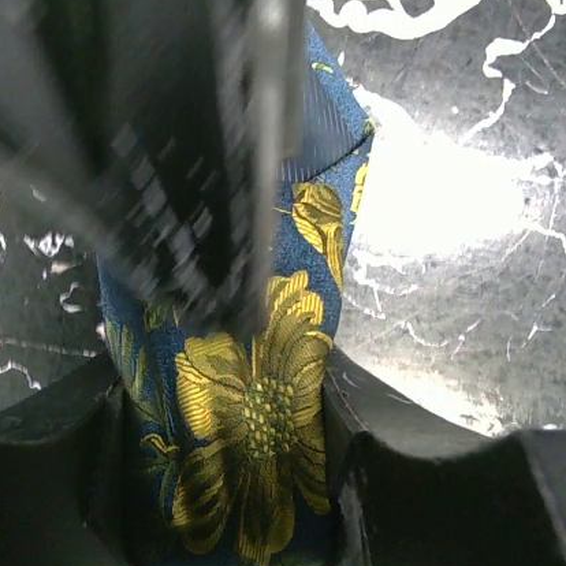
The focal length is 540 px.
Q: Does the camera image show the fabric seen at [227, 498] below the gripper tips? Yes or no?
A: Yes.
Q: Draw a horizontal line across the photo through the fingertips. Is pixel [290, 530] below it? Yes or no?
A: Yes.
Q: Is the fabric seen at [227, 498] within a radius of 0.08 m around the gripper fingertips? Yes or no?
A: Yes.
